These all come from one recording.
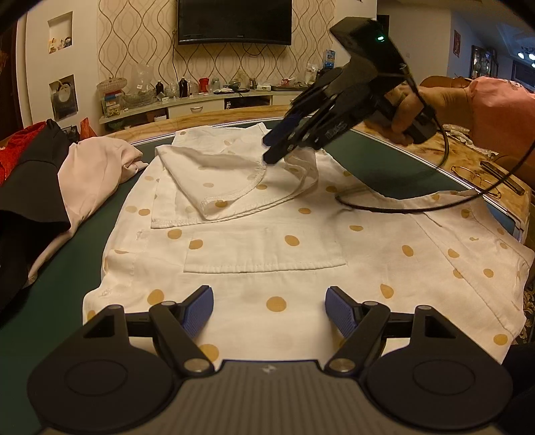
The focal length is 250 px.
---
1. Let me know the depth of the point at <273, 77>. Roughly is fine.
2.1m.
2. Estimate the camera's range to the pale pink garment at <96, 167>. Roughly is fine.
0.3m.
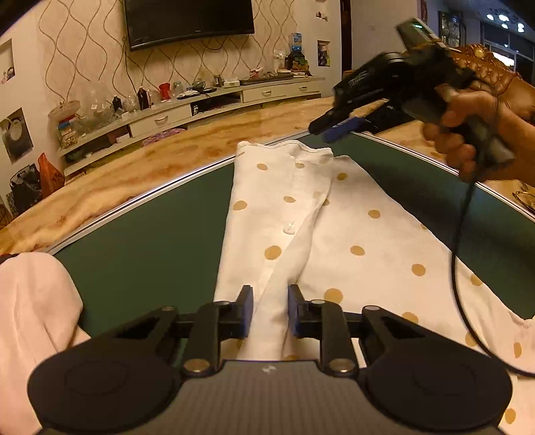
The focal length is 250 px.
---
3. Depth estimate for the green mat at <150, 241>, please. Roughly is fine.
0.2m.
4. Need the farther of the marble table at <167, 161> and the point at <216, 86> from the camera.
The point at <216, 86>.
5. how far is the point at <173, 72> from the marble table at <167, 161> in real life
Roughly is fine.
1.8m.
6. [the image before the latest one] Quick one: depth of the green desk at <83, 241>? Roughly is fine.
0.2m.
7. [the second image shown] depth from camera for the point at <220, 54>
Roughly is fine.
1.7m.
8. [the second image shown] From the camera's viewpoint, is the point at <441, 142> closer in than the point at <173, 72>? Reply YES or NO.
YES.
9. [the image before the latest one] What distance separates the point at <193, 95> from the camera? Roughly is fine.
1.8m.
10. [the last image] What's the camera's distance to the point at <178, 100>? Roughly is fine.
1.5m.
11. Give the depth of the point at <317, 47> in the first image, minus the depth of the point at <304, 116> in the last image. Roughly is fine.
1.6m.
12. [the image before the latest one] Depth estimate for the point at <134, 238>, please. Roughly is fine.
0.2m.
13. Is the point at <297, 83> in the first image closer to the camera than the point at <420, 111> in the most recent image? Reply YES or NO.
NO.
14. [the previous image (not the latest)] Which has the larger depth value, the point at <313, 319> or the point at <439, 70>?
The point at <439, 70>.
